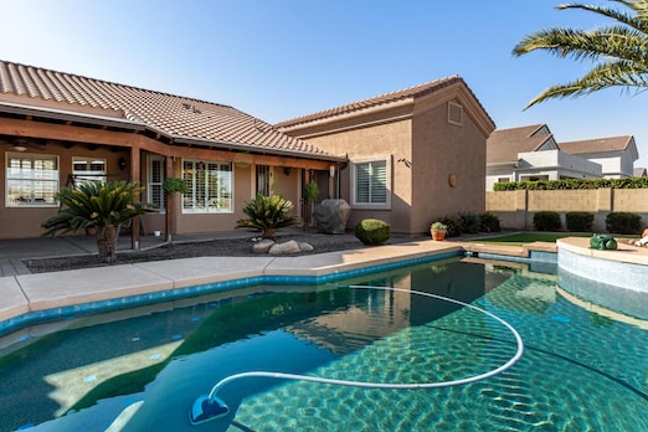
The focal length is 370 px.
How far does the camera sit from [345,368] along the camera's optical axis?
14.8ft

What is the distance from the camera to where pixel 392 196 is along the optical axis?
15265mm

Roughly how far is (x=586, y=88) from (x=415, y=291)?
775 centimetres

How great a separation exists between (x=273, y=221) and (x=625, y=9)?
11.0 m

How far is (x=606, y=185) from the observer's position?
19.3 metres

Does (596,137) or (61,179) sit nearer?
(61,179)

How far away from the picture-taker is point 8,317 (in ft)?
16.7

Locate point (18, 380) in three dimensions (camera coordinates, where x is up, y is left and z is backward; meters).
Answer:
(-1.74, 3.25, -3.94)

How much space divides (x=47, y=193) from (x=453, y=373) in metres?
14.3

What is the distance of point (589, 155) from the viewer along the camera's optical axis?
4264cm

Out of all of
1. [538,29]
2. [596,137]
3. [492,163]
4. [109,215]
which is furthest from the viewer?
[596,137]

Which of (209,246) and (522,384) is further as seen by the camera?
(209,246)

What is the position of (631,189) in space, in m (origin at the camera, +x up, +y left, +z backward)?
(1.27, -14.35, -17.79)

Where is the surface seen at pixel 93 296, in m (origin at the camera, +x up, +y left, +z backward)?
(-1.28, 3.71, -5.98)

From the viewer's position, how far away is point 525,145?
34021 mm

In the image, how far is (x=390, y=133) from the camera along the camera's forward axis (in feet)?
50.1

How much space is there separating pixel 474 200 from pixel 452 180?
8.40 feet

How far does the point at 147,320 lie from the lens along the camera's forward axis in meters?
5.83

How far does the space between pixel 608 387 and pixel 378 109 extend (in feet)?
42.3

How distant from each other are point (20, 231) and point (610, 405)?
1581 centimetres

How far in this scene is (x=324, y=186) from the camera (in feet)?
60.8

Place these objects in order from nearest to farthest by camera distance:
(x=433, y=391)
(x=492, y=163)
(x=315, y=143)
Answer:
(x=433, y=391), (x=315, y=143), (x=492, y=163)

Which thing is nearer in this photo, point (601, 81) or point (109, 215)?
point (109, 215)
